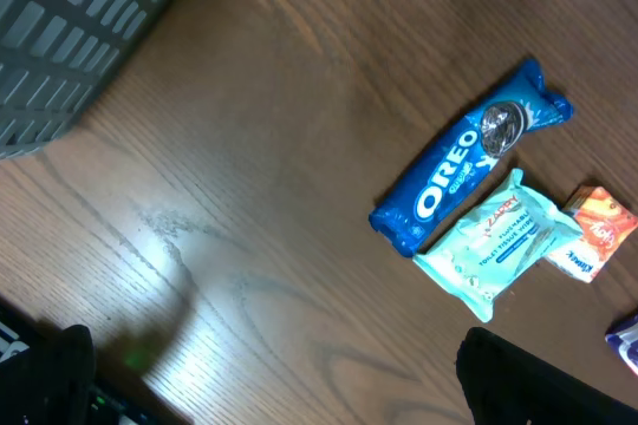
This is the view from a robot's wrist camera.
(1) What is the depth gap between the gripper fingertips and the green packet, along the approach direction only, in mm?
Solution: approx. 214 millimetres
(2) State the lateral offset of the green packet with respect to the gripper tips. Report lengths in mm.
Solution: 205 millimetres to the right
